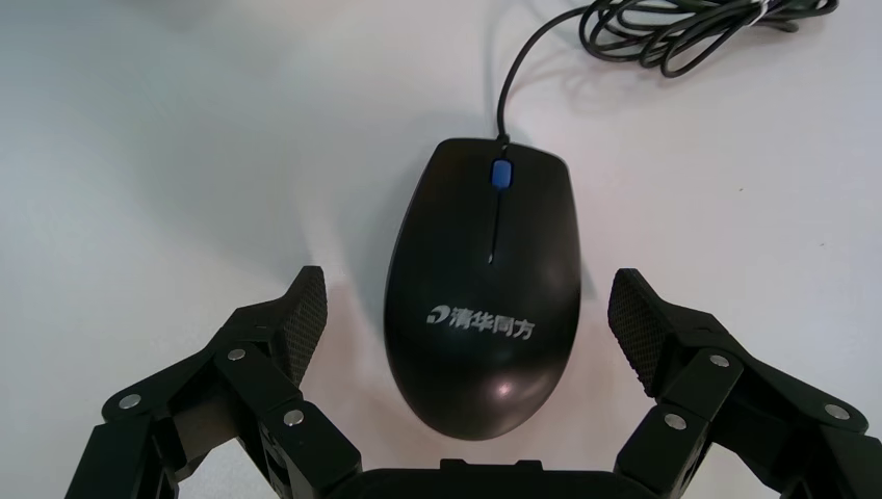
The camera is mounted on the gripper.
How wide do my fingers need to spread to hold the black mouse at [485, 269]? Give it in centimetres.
6.1 cm.
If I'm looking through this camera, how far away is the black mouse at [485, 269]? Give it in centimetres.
13.8 cm.
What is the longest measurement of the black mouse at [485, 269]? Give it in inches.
4.1 in.
